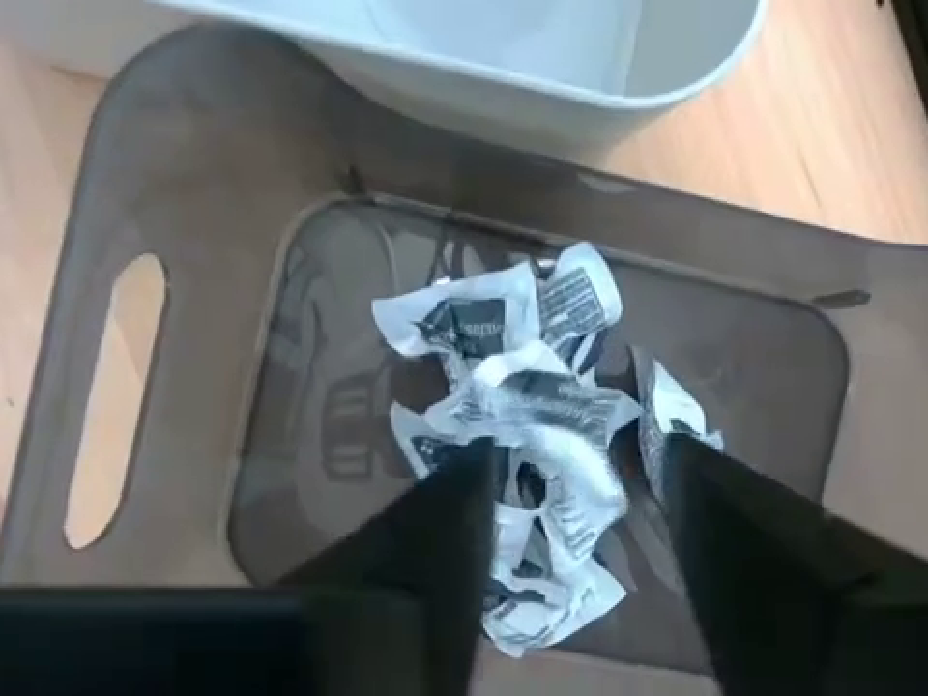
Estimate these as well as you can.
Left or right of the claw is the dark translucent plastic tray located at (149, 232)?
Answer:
left
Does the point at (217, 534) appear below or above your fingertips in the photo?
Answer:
below
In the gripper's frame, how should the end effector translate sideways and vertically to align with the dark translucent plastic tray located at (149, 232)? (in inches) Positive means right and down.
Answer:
(-3.1, -1.4)
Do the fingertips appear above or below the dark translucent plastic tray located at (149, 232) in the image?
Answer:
below
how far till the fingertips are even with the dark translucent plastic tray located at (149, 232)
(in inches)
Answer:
0.8
